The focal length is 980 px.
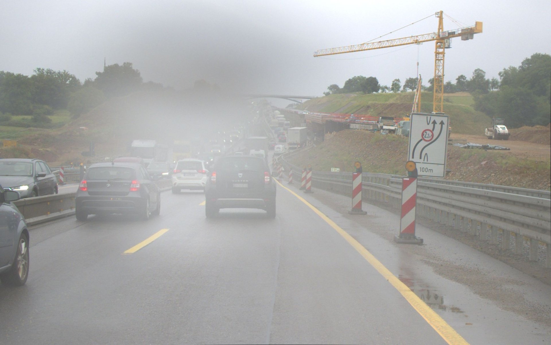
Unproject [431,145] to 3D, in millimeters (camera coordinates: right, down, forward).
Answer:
(5042, -730, 31348)

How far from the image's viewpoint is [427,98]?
18.1 metres

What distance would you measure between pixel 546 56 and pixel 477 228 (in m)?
11.0

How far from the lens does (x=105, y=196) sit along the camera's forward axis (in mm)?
22486

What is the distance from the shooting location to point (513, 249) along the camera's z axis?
17342mm

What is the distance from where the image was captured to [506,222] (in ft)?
57.9

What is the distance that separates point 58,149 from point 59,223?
1.71 metres

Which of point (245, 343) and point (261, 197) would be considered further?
point (261, 197)

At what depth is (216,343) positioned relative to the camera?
8097 millimetres

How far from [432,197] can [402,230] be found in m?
0.81

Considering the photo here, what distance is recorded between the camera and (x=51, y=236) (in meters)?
18.5

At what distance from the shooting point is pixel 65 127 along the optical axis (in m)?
22.2

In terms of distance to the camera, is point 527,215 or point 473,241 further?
point 473,241

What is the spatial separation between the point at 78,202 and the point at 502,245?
32.3 ft

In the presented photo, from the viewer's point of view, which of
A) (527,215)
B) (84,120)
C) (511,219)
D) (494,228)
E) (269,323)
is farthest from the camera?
(84,120)

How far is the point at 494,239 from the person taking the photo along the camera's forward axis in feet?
63.4

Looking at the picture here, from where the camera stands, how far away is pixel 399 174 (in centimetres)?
1809

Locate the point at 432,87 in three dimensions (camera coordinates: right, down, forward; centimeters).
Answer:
(289, -146, 1787)

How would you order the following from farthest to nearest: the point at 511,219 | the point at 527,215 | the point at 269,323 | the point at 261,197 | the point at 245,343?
the point at 261,197 → the point at 511,219 → the point at 527,215 → the point at 269,323 → the point at 245,343

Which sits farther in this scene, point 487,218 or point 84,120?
point 84,120

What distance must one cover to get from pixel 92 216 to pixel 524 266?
11.6m

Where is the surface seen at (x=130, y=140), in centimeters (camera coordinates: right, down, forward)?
(-329, -65, 2257)

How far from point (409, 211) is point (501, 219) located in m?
1.73
